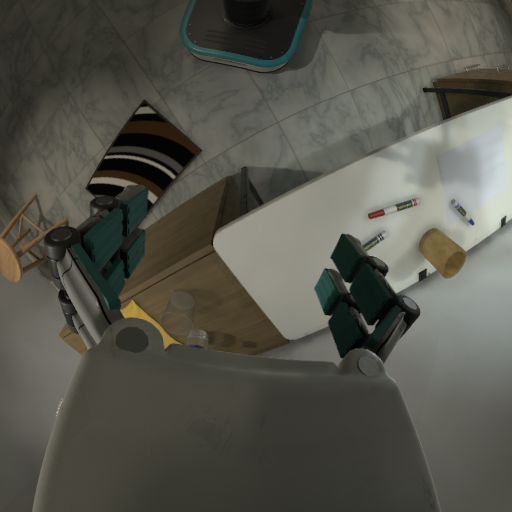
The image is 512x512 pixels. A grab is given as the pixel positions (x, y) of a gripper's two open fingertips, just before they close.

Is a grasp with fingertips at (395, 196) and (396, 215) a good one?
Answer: Yes

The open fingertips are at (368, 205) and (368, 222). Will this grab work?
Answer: No

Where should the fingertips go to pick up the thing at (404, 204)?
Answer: [[385, 197], [400, 215]]

